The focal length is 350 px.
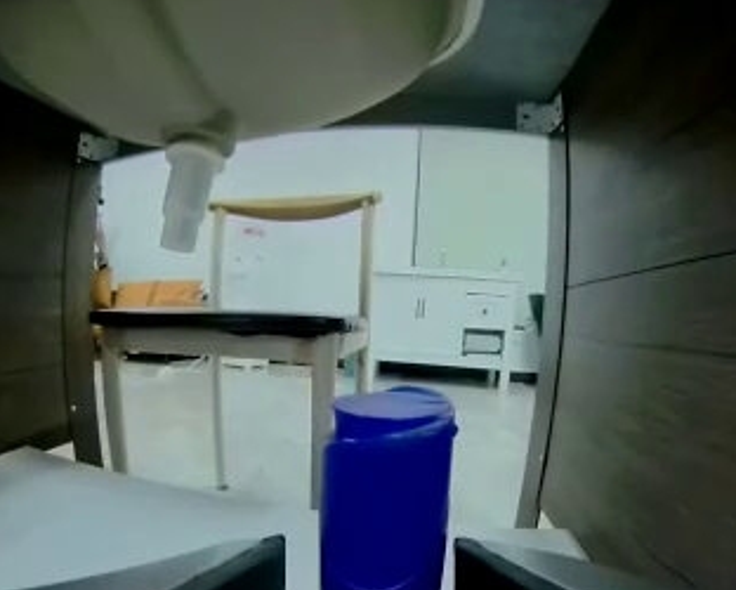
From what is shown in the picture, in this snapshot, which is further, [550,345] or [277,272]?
[277,272]

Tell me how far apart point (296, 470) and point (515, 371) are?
88.02 inches

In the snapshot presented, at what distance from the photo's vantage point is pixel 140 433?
1114mm

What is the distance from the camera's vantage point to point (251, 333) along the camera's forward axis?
1.264 ft

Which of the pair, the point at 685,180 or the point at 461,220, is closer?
the point at 685,180

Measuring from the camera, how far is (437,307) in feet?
7.718

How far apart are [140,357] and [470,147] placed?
3.292 meters

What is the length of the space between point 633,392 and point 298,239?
2960 millimetres

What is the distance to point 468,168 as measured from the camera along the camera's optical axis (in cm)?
294.8

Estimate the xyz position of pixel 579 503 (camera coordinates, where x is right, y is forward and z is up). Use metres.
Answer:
(0.209, 0.275, -0.195)

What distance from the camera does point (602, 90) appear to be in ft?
1.010

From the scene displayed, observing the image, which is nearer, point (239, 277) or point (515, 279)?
point (515, 279)

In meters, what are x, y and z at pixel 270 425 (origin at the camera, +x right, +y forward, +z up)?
(-0.365, 1.217, -0.471)

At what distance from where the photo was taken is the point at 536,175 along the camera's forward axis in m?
2.853

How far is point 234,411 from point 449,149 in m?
2.659

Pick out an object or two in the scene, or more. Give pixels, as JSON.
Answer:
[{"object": "blue bottle", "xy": [388, 574]}, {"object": "cabinet floor", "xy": [43, 518]}]

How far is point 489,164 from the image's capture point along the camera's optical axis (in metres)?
2.922

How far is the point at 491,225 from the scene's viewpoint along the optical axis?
9.440 feet
